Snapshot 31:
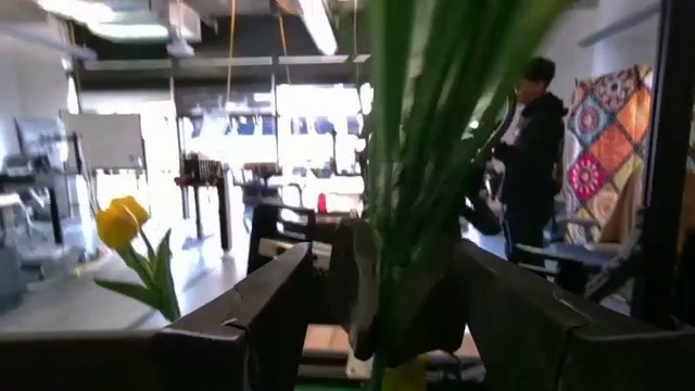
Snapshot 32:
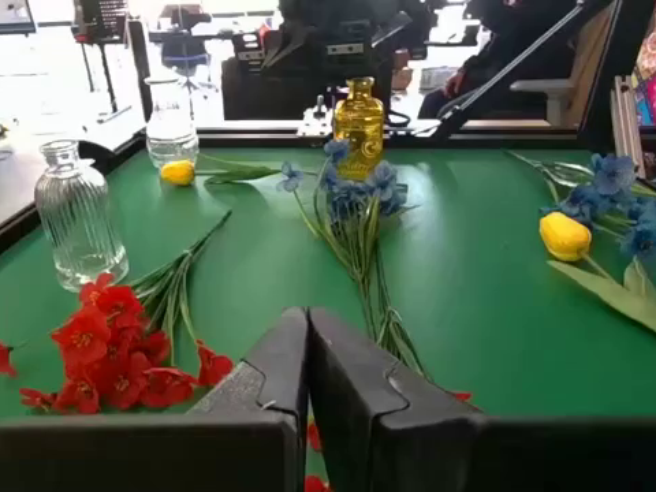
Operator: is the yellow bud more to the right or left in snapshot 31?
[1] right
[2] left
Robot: [2] left
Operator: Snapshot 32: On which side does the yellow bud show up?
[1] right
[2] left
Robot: [1] right
